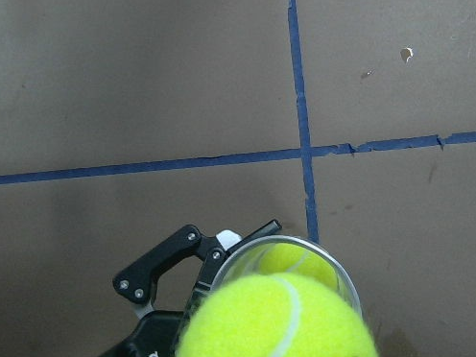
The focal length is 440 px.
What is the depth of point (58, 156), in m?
0.496
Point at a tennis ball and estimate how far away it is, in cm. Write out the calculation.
Location: (276, 335)
Edge pixels: (181, 335), (369, 335)
Size in the image = 369 - 181 = 188 px
Actual size ≈ 6.6 cm
Distance = focal length * actual size / size in the image = 440 * 6.6 / 188 = 15.4 cm
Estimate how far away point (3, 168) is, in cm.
50.6
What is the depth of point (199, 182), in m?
0.460
